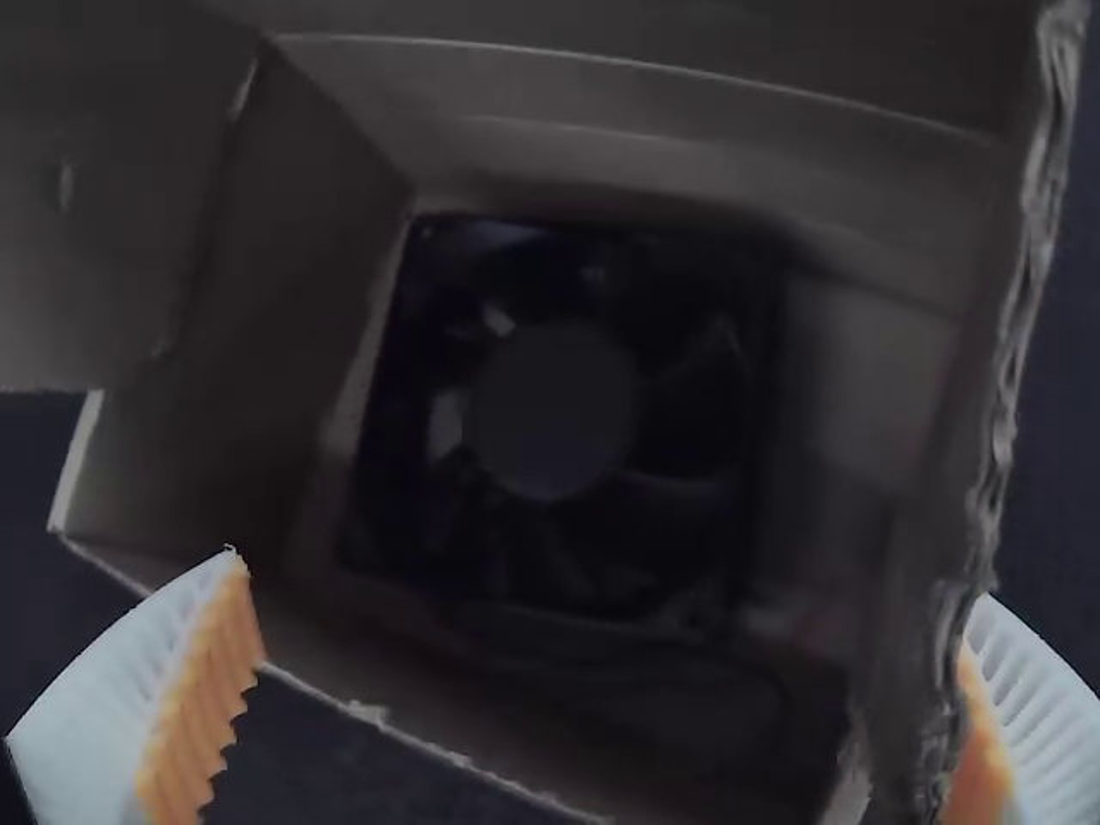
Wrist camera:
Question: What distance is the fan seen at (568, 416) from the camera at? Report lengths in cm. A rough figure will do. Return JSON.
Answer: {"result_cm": 22}

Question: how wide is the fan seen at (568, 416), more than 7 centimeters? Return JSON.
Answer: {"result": true}

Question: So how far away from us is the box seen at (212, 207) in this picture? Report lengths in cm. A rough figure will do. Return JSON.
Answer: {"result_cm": 20}

